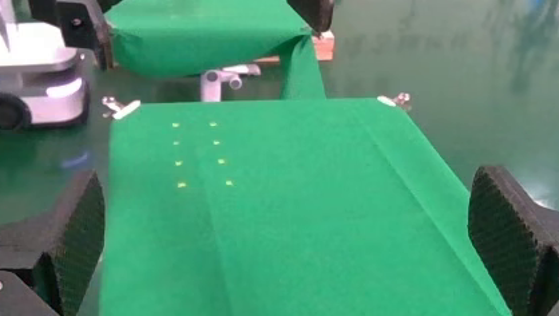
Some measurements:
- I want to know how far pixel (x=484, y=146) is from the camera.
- 2.07 m
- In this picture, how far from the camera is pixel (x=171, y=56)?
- 1.36 m
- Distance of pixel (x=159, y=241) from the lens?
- 0.76 m
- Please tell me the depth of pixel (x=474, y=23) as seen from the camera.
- 2.97 m
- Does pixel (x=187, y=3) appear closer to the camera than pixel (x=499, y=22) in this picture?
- Yes
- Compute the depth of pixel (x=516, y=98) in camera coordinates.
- 2.34 m
